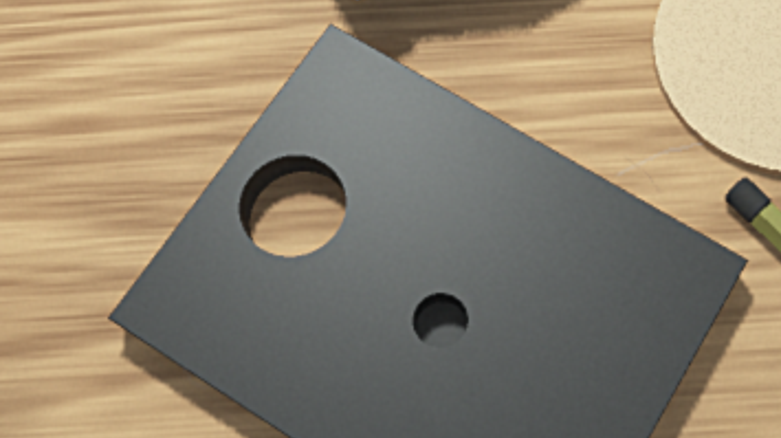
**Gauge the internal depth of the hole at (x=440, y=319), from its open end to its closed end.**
around 0.011 metres

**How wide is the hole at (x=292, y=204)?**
around 0.032 metres

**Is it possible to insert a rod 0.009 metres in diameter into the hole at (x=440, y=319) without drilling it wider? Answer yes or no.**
yes

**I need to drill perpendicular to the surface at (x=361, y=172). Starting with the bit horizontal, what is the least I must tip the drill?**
around 90°

